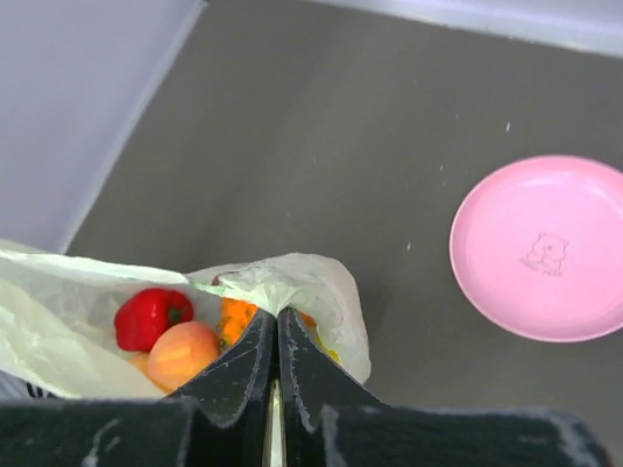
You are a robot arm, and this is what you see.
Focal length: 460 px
Input: From where the camera stands, is the spot at pixel x=483, y=20 or the spot at pixel x=621, y=260 closer?
Output: the spot at pixel x=621, y=260
Input: Looking at this photo, what's the depth of the spot at pixel x=113, y=71?
Output: 0.787 metres
Input: What depth does the camera see the spot at pixel x=510, y=352 at?
Output: 0.486 metres
Input: Does the spot at pixel x=184, y=82 lie farther from the camera than the spot at pixel x=270, y=323?
Output: yes
Input: Given 0.57 metres, is the spot at pixel x=9, y=303 nearer the camera than that?
Output: yes
Input: What's the length of the vector from the spot at pixel x=483, y=20 to the spot at pixel x=113, y=71?
Output: 0.596 metres
